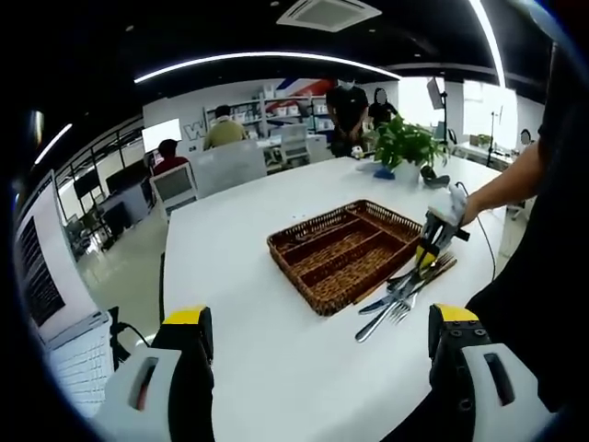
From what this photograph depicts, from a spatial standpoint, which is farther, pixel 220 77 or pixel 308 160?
pixel 220 77

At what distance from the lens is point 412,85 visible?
393.2 cm

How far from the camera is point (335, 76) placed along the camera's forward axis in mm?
4835

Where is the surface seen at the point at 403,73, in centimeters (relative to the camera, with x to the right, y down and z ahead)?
(267.6, -448.7, 386.4)

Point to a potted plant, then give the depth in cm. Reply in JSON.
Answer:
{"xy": [405, 147], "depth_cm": 72.8}

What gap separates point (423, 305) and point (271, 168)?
10.668 ft

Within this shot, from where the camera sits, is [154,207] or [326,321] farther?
[154,207]

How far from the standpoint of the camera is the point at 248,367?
9.68 inches

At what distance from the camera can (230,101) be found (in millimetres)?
4220

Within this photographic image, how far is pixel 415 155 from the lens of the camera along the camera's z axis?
73.3 cm

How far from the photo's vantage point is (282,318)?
336 millimetres

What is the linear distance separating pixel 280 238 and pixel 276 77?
18.810 feet

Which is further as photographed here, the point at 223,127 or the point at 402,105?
the point at 402,105

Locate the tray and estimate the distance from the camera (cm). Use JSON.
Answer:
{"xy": [342, 253], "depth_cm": 41.9}

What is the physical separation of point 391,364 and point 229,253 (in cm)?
48.5

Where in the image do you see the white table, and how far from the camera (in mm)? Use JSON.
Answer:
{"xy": [267, 341], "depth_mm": 293}

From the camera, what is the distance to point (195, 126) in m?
4.112

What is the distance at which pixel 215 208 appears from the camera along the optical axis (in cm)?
81.7

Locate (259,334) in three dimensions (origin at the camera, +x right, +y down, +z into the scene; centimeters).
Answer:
(-9.6, 19.6, 30.5)

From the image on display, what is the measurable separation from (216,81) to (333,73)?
11.359 feet
